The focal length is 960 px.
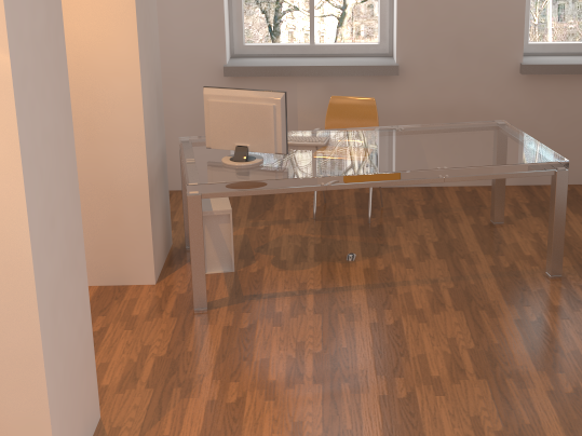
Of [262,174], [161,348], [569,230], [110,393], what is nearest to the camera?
[110,393]

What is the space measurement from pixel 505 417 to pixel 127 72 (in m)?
2.82

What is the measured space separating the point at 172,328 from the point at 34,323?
1.81 metres

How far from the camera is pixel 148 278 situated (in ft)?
19.3

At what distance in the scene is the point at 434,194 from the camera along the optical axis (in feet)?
24.4

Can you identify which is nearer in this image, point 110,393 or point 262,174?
point 110,393

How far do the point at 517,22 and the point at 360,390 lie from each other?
378cm

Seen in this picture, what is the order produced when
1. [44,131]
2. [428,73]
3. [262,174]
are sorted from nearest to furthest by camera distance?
[44,131] < [262,174] < [428,73]

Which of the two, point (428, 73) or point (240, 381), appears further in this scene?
point (428, 73)

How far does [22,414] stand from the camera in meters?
3.66

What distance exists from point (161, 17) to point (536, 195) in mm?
3179

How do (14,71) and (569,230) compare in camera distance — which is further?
(569,230)

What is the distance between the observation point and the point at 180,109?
24.6ft

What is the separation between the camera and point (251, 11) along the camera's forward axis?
9.32m

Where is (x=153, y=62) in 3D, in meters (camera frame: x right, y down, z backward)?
(-0.83, -0.95, -5.92)

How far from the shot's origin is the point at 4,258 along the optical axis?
11.3 feet

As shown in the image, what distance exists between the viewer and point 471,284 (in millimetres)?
5742

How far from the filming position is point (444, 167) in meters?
5.47

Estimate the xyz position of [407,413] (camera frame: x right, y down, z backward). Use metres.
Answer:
(0.53, 0.89, -4.36)

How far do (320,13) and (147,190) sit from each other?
4.19 meters

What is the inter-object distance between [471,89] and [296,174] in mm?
2525

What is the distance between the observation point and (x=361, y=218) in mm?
6954

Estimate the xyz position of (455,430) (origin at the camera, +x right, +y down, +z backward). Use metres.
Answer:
(0.73, 0.94, -4.21)
